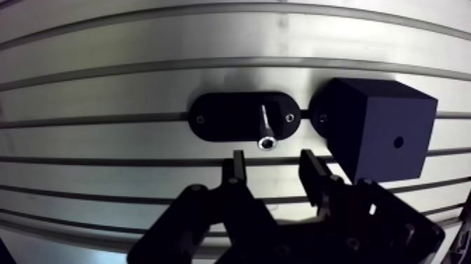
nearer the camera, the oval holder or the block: The block
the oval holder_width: 4.4 centimeters
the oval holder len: 10.5 centimeters
